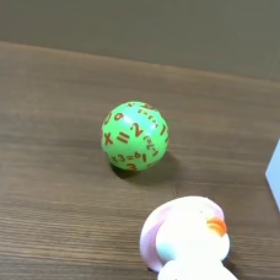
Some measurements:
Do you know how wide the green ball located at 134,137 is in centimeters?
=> about 6.1 cm
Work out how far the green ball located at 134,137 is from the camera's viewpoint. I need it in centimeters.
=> about 35.2 cm
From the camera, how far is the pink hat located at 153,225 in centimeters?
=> about 28.5 cm
